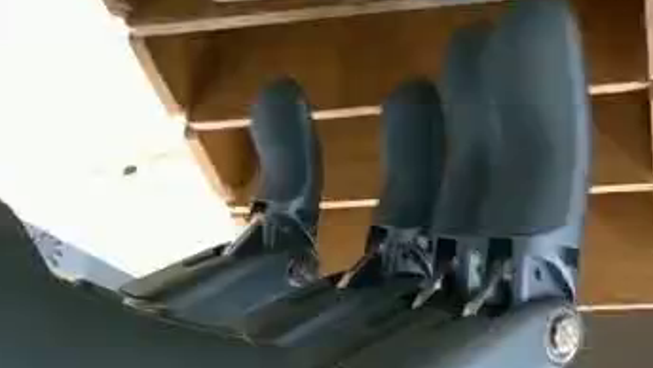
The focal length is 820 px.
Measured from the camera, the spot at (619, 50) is 16.2 centimetres away.
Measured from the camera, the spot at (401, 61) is 18.0 centimetres away.
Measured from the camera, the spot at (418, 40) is 18.0 centimetres away.
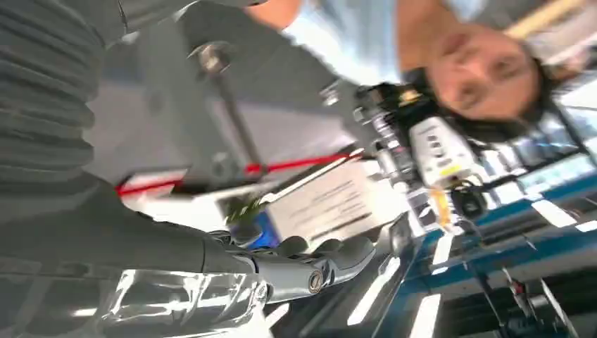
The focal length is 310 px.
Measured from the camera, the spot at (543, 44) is 214.2 centimetres away.
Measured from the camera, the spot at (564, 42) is 208.5 centimetres away.
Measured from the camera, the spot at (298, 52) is 248.2 centimetres away.
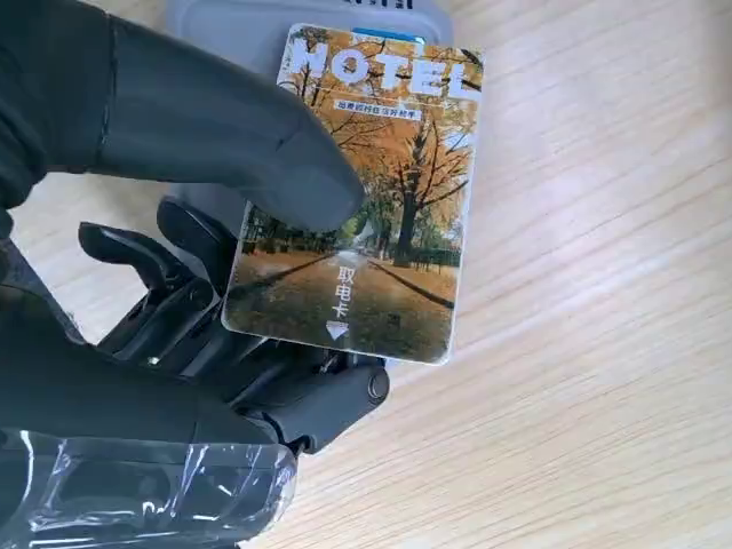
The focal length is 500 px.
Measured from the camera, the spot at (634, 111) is 17.2 centimetres away.
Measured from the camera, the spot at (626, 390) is 21.2 centimetres away.
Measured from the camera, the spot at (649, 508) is 23.6 centimetres away.
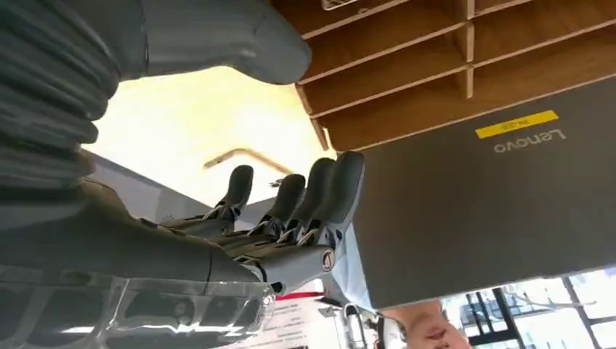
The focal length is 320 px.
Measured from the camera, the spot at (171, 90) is 32.6 centimetres away.
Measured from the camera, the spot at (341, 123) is 22.9 centimetres away.
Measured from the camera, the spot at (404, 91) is 22.4 centimetres away.
